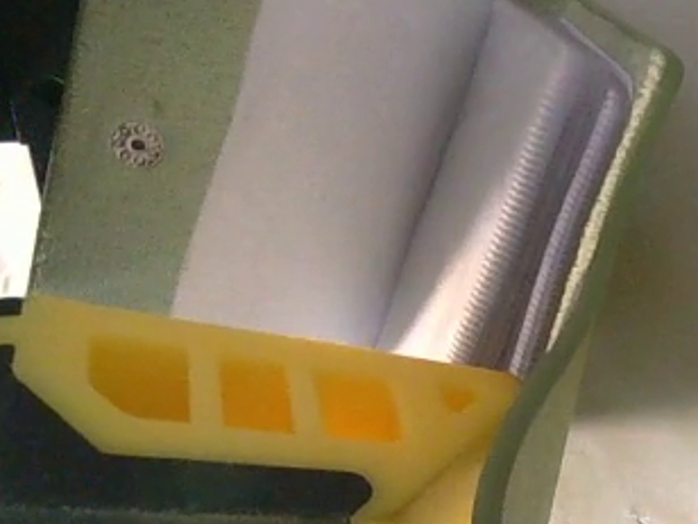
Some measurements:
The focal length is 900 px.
[request] Hey, which is nearer the camera, the point at x=284, y=502 or the point at x=182, y=17? Format: JSON
[reply] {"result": "point at x=284, y=502"}
[request] Please determine how far apart the point at x=130, y=318 and the point at x=182, y=17 are. [centimeters] Format: JSON
[reply] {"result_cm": 6.9}
[request] How far off is the point at x=669, y=438 from whoever took this picture? [centimeters] Format: JSON
[reply] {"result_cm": 14.6}
[request] Compare the point at x=223, y=123 with the point at x=130, y=318: which one is closer to the camera? Format: JSON
[reply] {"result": "point at x=130, y=318"}
[request] i need the depth for the point at x=87, y=248
[centimeters] Format: JSON
[reply] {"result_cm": 16.0}
[request] Can you tell how far the point at x=164, y=257 is from the camera? [centimeters] Format: JSON
[reply] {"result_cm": 16.3}
[request] Give an estimate of the distance between the point at x=669, y=438 and the point at x=223, y=123. [centimeters] Format: JSON
[reply] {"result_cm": 9.3}
